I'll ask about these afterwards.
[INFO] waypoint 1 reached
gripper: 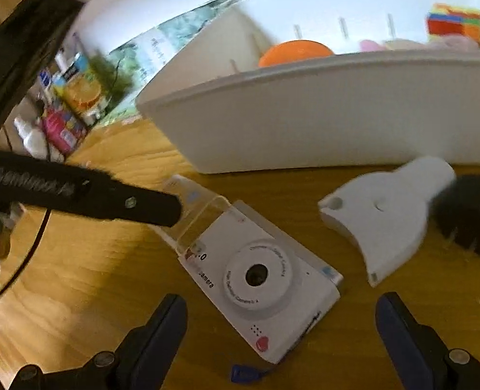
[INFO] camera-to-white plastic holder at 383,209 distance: 144 mm.
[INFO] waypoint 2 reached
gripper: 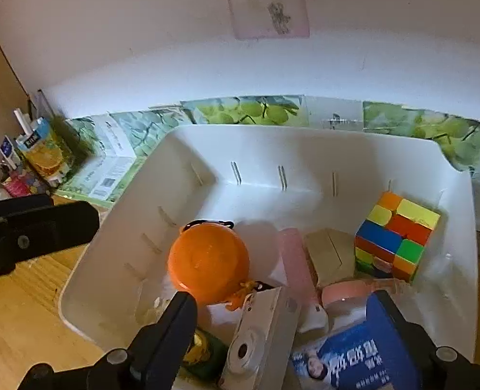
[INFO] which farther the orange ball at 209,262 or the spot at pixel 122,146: The spot at pixel 122,146.
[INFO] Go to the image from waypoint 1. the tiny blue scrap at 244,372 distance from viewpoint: 136 mm.
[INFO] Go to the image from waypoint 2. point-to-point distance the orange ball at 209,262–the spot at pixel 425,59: 257 mm.
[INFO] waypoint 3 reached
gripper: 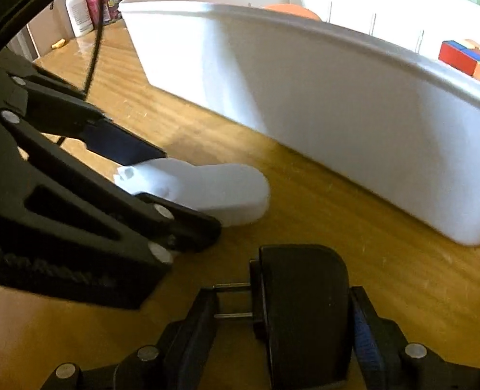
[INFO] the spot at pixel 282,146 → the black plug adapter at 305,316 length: 114 mm.
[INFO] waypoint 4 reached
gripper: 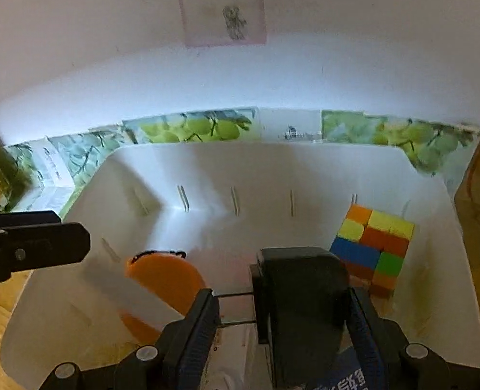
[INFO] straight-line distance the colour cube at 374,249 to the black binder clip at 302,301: 119 mm.
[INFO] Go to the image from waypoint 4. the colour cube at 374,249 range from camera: 194 mm.
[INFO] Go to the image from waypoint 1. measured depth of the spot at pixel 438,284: 122 mm.
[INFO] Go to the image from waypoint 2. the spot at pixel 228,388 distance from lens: 191 mm.
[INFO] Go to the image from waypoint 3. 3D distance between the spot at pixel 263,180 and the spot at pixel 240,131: 65 mm.
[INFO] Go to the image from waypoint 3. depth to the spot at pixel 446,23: 214 mm.
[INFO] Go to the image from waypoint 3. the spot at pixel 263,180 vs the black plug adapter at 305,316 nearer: The black plug adapter at 305,316.
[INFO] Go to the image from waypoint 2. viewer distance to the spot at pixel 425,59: 192 mm.
